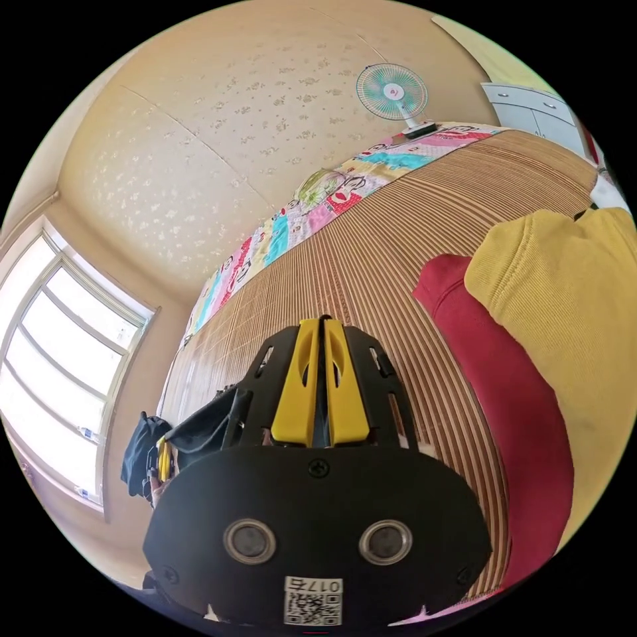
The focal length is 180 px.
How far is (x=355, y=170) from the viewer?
2.510 ft

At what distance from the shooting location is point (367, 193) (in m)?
0.55

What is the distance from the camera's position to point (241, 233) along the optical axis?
4.361ft

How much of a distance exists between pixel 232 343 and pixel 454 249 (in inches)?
24.32

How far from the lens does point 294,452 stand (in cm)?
4.8

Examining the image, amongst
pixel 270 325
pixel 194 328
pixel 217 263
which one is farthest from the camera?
pixel 217 263

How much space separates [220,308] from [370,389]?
929 millimetres

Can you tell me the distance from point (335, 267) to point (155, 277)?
2009mm

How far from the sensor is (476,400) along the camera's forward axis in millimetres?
141

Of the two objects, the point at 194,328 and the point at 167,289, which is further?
the point at 167,289

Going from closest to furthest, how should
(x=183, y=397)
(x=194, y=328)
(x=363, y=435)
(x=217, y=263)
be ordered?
(x=363, y=435) → (x=183, y=397) → (x=194, y=328) → (x=217, y=263)

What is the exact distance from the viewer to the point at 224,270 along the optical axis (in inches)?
51.80

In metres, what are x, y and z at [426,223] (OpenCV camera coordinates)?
(0.228, -0.212, 0.312)

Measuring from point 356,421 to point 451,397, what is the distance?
0.555 feet

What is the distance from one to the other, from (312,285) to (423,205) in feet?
1.12

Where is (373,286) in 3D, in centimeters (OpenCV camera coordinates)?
(10.1, -7.1, 32.1)

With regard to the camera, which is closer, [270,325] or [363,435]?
[363,435]

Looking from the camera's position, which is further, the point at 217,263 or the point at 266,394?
the point at 217,263

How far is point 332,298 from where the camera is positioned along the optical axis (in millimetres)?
374

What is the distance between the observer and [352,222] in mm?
498

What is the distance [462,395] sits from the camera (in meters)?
0.15

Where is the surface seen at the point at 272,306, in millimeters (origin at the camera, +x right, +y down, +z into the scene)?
(-128, -54, 515)

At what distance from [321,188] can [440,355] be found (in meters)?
1.00
